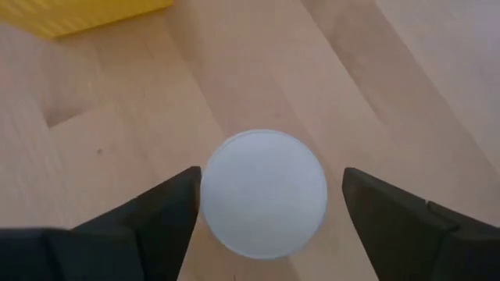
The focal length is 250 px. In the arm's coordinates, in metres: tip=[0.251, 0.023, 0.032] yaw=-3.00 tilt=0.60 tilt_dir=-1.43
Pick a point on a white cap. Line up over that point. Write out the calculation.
White cap: at (264, 182)
Where the gripper would land: (275, 184)
Gap right in the image ≈ -0.005 m
Gap up in the image ≈ 0.000 m
Image right, in the arm's axes = (cos(yaw), sin(yaw)) = (cos(-3.00), sin(-3.00)) = (-0.990, -0.141)
Image up, in the arm's axes = (-sin(yaw), cos(yaw)) = (0.141, -0.990)
Move = gap right · image right + gap up · image up = -0.005 · (-0.990, -0.141) + 0.000 · (0.141, -0.990) = (0.005, 0.001) m
Target = tip + move = (0.251, 0.023) + (0.005, 0.001) = (0.256, 0.024) m
Distance to move = √(0.005² + 0.001²) = 0.005 m
Lined up already (within 0.02 m)? 0.005 < 0.02, so yes
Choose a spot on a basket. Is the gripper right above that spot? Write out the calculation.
Basket: at (52, 19)
Where the gripper would land: (275, 184)
Gap right in the image ≈ -0.127 m
Gap up in the image ≈ 0.096 m
Image right, in the arm's axes = (cos(yaw), sin(yaw)) = (cos(-3.00), sin(-3.00)) = (-0.990, -0.141)
Image up, in the arm's axes = (-sin(yaw), cos(yaw)) = (0.141, -0.990)
Move = gap right · image right + gap up · image up = -0.127 · (-0.990, -0.141) + 0.096 · (0.141, -0.990) = (0.139, -0.077) m
Target = tip + move = (0.251, 0.023) + (0.139, -0.077) = (0.390, -0.054) m
Distance to move = √(0.139² + (-0.077)²) = 0.159 m
Lined up (within 0.02 m)? 0.159 ≥ 0.02, so no
